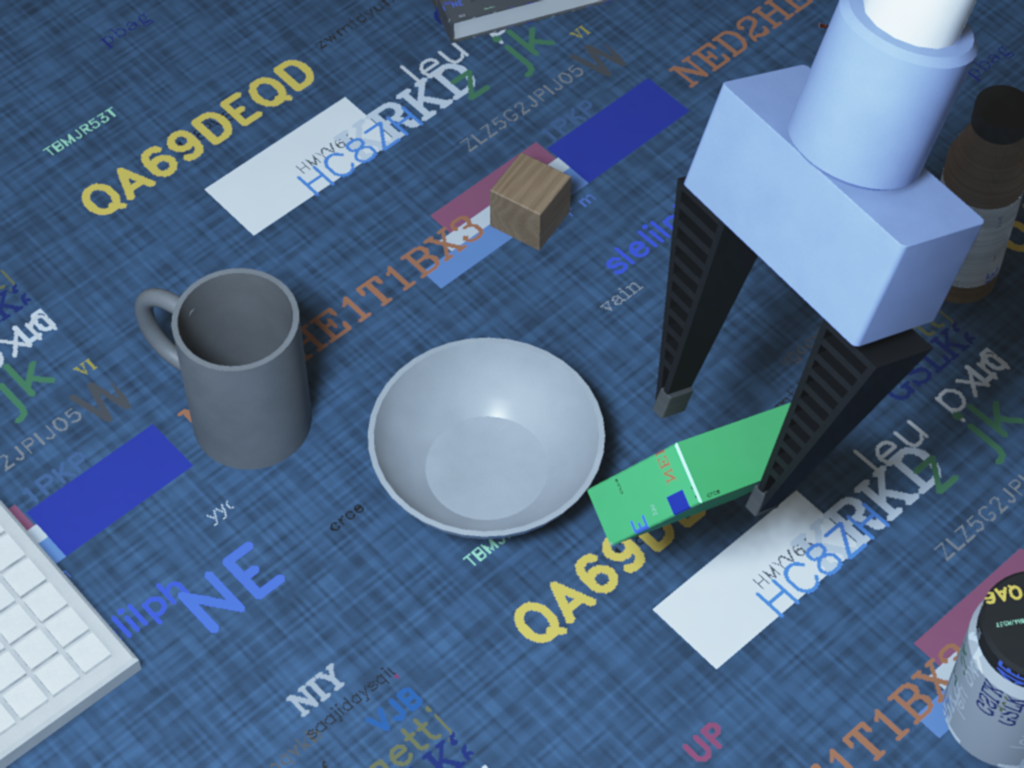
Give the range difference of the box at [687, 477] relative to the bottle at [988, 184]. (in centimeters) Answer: -17.0 centimetres
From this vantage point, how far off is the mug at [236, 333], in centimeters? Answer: 119.0 centimetres
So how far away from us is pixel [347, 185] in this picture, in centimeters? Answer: 130.0 centimetres
